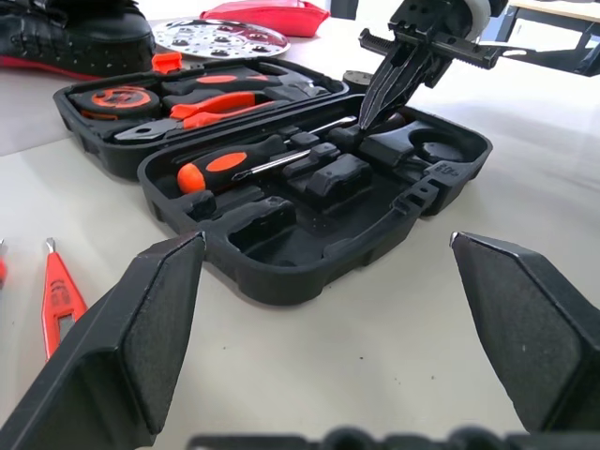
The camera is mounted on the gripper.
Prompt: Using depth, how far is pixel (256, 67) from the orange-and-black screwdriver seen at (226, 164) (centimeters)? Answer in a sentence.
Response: Going straight from pixel (256, 67) to the orange-and-black screwdriver seen at (226, 164) covers 22.8 cm.

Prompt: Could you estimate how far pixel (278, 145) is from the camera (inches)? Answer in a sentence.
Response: The camera is separated from pixel (278, 145) by 10.7 in.

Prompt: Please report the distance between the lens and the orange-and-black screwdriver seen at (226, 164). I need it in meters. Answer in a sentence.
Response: Measured from the camera, the orange-and-black screwdriver seen at (226, 164) is 0.242 m away.

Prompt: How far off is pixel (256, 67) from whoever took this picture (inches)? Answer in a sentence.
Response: In this image, the depth of pixel (256, 67) is roughly 16.6 in.

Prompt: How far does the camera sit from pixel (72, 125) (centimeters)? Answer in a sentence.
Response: From where the picture was taken, pixel (72, 125) is about 27.9 cm away.

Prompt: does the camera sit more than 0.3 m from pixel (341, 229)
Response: no

